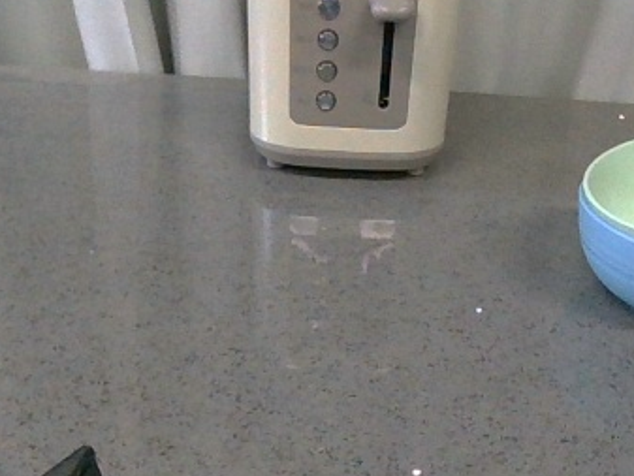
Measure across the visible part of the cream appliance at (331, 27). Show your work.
Actual size ≈ 14.4 cm
Edge pixels: (249, 25), (454, 31)
Size in the image = √((454 − 249)² + (31 − 25)²) = 205 px
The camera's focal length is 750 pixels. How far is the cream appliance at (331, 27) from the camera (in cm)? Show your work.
Depth = focal length × actual size / size in the image = 750 × 14.4 / 205 = 52.7 cm
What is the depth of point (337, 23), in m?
0.512
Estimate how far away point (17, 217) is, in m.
0.508
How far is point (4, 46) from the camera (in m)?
0.806
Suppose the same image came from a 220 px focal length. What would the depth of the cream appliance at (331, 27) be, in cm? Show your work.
Depth = focal length × actual size / size in the image = 220 × 14.4 / 205 = 15.5 cm
